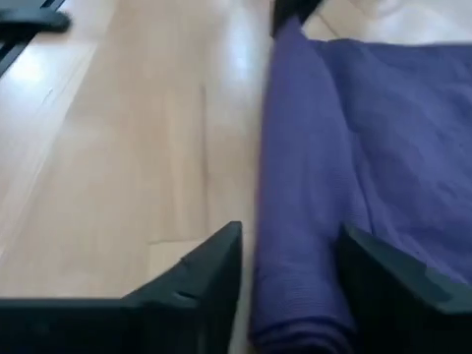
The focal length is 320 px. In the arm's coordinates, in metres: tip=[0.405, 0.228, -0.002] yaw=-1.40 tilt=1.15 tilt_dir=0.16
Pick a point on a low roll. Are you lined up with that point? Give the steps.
Low roll: at (293, 197)
Where the gripper would land if lowered vertically: (293, 232)
Gap right in the picture: about 0.001 m
Gap up in the picture: about 0.016 m
Picture right, in the arm's axes = (cos(yaw), sin(yaw)) = (cos(-1.40), sin(-1.40)) = (0.170, -0.985)
Picture up, in the arm's axes = (-sin(yaw), cos(yaw)) = (0.985, 0.170)
Move = gap right * picture right + gap up * picture up = 0.001 * (0.170, -0.985) + 0.016 * (0.985, 0.170) = (0.016, 0.002) m
Goal = tip + move = (0.405, 0.228) + (0.016, 0.002) = (0.421, 0.230) m
Distance to move = sqrt(0.016^2 + 0.002^2) = 0.016 m
Lined up (within 0.02 m)? 0.016 < 0.02, so yes
